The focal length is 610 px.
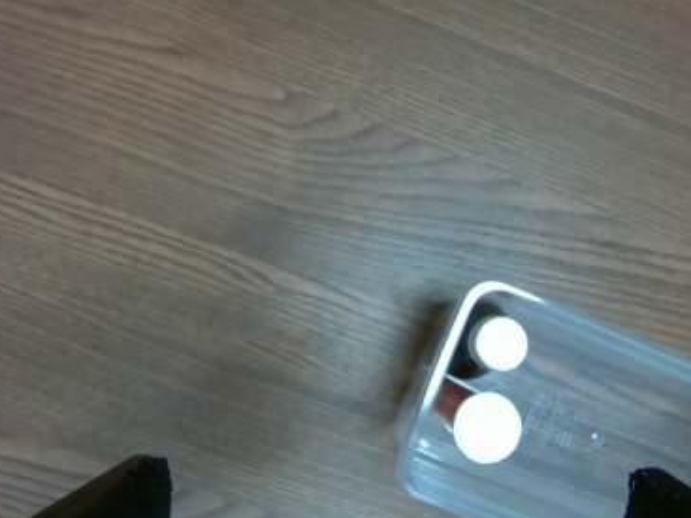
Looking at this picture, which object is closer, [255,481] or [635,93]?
[255,481]

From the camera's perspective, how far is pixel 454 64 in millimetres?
457

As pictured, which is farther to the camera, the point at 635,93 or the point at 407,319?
the point at 635,93

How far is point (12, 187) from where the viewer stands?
42.6 centimetres

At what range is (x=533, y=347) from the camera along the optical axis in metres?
0.44

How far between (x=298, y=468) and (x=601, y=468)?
0.23m

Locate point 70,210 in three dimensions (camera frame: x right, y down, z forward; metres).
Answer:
(-0.183, -0.033, 0.427)

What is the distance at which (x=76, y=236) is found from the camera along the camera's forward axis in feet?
1.40

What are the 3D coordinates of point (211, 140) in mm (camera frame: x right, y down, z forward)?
(-92, -82, 438)

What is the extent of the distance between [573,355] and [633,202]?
0.421ft

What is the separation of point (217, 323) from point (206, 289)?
2.5cm

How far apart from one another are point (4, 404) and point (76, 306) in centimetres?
7.7

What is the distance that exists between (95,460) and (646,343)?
0.40 m

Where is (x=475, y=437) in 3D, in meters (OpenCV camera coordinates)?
(0.064, 0.088, 0.294)

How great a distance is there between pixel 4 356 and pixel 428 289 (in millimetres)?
287

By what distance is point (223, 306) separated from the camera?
0.43 metres

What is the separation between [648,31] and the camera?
0.47m

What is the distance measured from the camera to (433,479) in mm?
429

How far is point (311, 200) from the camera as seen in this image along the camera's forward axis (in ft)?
1.44

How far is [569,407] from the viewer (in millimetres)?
441

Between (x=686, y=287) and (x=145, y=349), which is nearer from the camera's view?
(x=145, y=349)
